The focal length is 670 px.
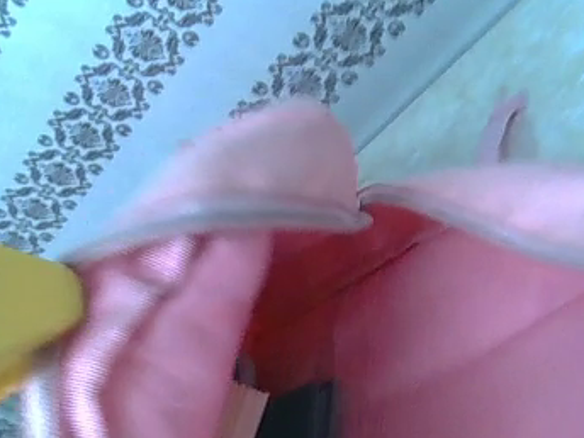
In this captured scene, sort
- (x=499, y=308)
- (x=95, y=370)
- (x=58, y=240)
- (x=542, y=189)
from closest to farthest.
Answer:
(x=95, y=370), (x=542, y=189), (x=499, y=308), (x=58, y=240)

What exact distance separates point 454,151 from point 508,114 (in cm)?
4.9

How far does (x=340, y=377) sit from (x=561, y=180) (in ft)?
0.650

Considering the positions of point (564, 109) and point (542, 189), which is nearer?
point (542, 189)

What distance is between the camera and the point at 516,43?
0.509 meters

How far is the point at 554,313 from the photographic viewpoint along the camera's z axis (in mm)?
331

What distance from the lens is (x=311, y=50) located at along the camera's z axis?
0.606 meters

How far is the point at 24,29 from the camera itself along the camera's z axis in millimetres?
596

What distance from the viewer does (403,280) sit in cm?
41.6

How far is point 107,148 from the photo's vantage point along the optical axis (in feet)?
2.215

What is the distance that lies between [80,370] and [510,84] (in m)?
0.402

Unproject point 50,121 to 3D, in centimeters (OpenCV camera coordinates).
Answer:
(-23.6, -9.4, 65.6)

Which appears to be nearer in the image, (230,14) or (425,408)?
(425,408)

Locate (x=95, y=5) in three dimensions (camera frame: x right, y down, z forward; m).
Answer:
(-0.167, -0.181, 0.583)

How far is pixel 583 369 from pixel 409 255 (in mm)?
135

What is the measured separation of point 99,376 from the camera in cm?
17.6

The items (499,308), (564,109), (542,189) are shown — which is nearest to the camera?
(542,189)

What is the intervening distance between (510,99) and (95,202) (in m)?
0.441

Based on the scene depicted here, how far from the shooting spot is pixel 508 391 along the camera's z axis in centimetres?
33.4

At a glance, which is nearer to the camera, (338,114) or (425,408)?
(425,408)

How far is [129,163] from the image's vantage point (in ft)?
2.254

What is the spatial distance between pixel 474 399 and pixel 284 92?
0.370 metres

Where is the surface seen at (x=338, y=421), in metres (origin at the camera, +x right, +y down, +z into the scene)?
(0.030, 0.129, 0.416)
